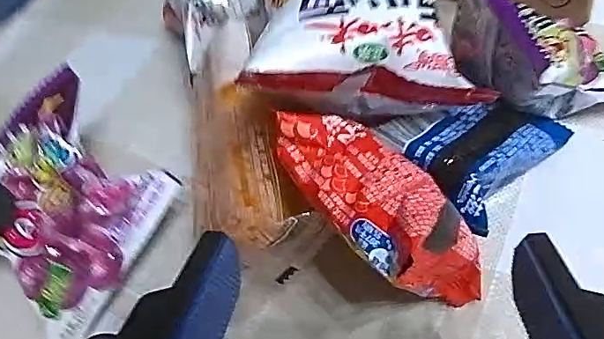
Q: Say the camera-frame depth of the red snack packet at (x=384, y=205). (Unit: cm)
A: 17.2 cm
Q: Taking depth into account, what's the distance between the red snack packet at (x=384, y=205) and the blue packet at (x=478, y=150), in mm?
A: 52 mm
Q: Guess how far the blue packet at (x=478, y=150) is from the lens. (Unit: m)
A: 0.206 m
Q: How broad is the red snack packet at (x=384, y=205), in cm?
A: 3.3 cm
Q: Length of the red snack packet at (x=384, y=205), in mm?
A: 92 mm
